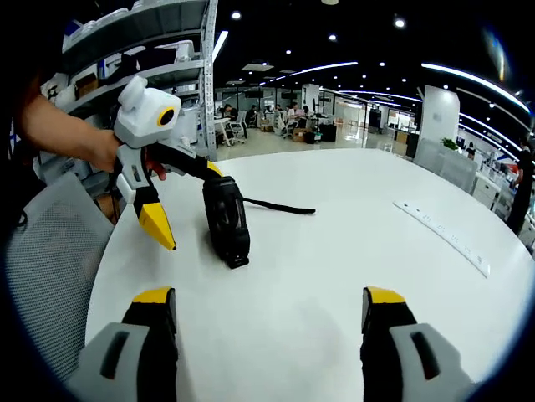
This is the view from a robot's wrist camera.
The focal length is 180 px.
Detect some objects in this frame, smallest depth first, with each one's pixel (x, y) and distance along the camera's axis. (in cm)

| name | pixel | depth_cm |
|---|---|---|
| gray mesh chair | [236, 127] | 416.9 |
| cardboard box | [298, 136] | 448.7 |

